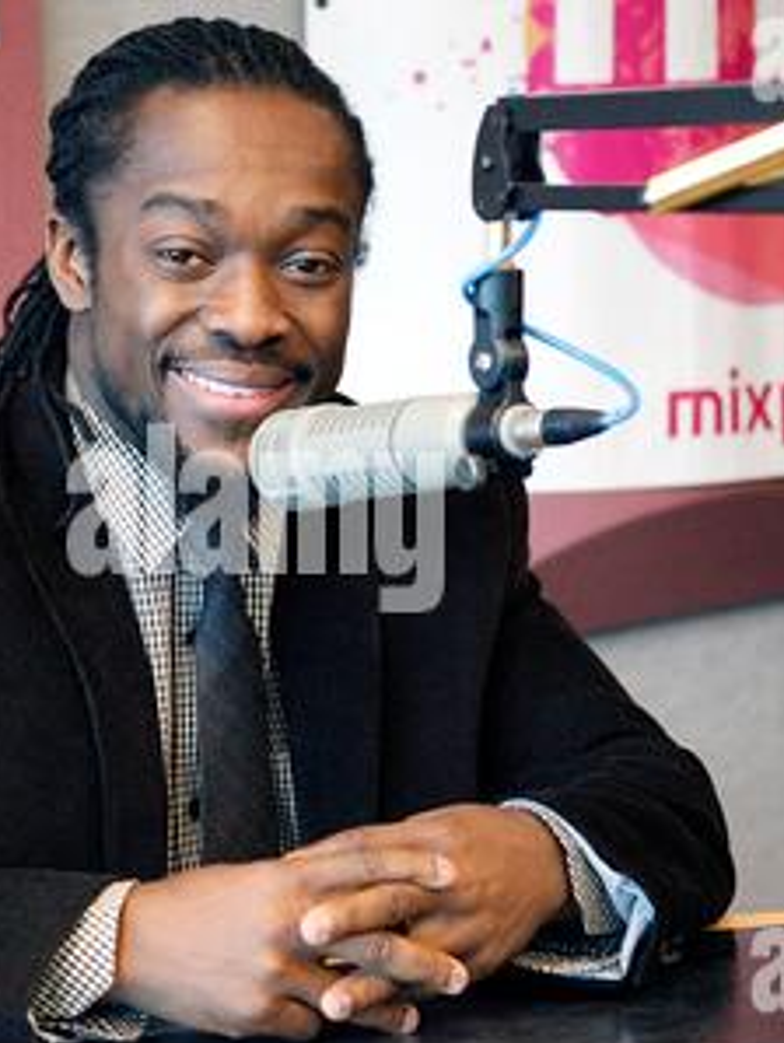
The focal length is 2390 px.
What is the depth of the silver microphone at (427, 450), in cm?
129.0
